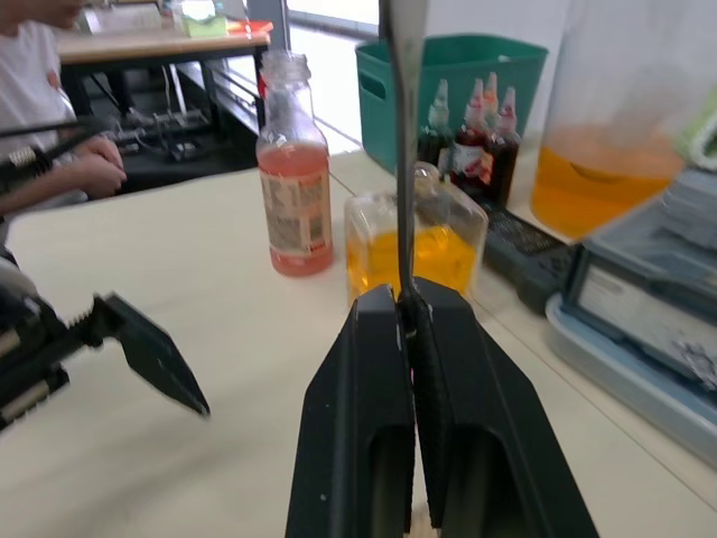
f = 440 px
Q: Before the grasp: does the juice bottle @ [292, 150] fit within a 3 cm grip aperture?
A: No
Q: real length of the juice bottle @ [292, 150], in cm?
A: Around 19.0 cm
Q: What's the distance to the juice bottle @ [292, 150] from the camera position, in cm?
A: Around 36.1 cm
